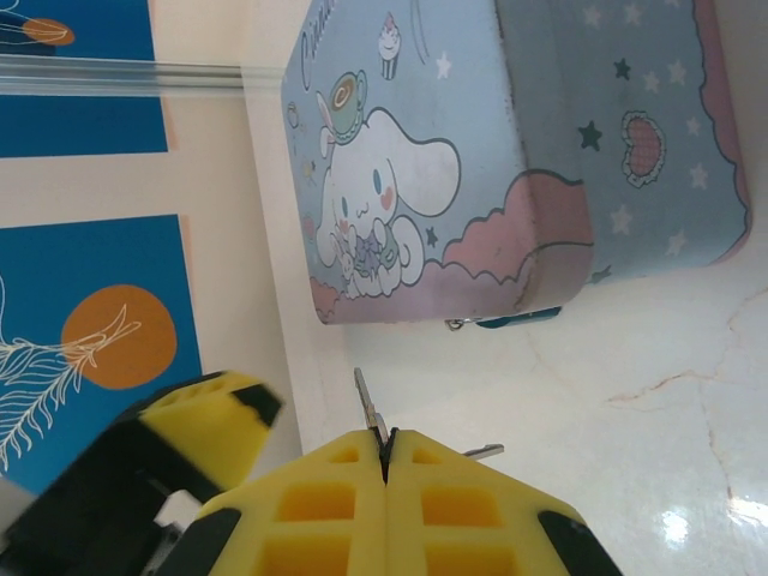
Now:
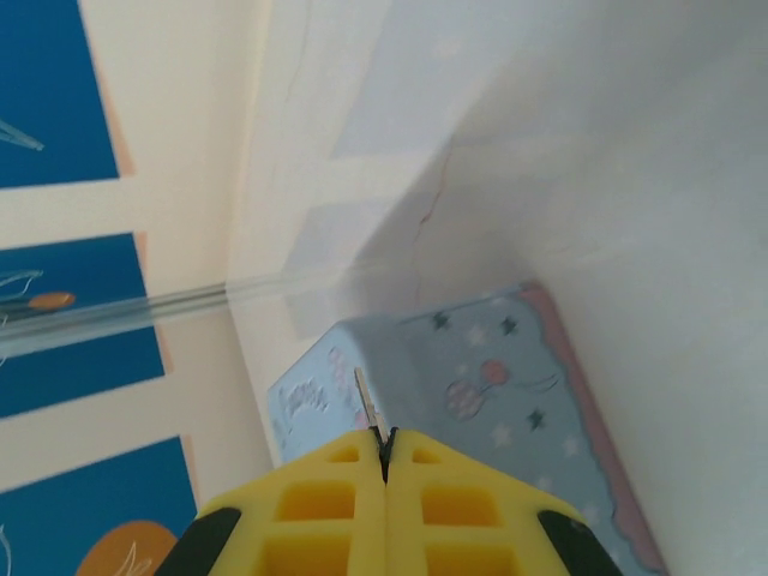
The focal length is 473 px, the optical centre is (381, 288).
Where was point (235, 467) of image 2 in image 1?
[231, 256]
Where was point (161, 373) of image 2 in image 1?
[164, 149]
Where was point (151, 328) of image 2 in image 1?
[157, 99]
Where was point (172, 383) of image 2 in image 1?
[174, 162]
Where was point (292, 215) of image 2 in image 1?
out of view
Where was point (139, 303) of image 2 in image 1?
[146, 66]
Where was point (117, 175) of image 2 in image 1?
out of view
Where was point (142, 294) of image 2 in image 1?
[149, 57]
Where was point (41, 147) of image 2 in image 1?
out of view
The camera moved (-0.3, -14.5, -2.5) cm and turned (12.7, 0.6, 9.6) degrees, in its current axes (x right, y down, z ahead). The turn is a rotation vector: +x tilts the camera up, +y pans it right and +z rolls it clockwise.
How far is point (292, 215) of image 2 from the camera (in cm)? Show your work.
In image 1: out of view, so can't triangulate
Depth ≈ 41.1 cm
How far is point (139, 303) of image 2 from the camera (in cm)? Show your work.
In image 1: (146, 66)
Lens distortion: small
Without the rotation = (146, 66) rotated by (-12.7, -0.6, -9.6) degrees = (132, 221)
Parallax in y = 221 − 303 = -82 px
Pixels from centre = 221 − 288 = -67 px
Depth = (focal length × move down − pixels from centre × move ahead) / parallax = (473 × (-14.5) − (-67) × (-2.5)) / (-82) = (-6858.5 − 167.5) / (-82) = -7026 / (-82) = 85.7 cm
